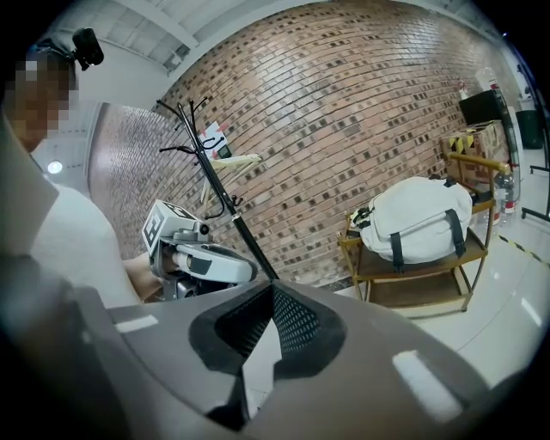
Figure out whether pixel (236,277) or pixel (247,241) is nearer the camera. pixel (236,277)
Pixel (246,147) — depth, in cm? 82.0 cm
Pixel (245,192) is how far from the camera, in cm? 92.3 cm
In three-dimensional space, how far apart are pixel (326,147) and pixel (247,241), in cm? 73.2 cm
So which is further, pixel (255,180) or pixel (326,147)? pixel (255,180)
Say the depth of pixel (251,130). Give it in cm. 77.6 cm
